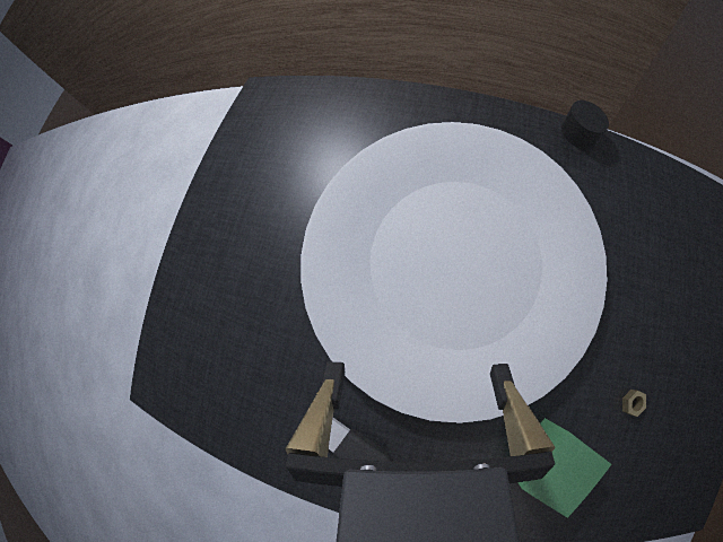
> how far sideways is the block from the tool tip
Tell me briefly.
About 9.9 cm to the right.
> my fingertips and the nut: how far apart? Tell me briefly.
Roughly 21.1 cm.
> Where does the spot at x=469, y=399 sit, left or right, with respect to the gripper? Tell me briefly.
For the spot at x=469, y=399, it's right.
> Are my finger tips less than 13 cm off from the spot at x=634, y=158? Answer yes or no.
no
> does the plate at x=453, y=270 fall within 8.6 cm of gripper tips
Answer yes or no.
no
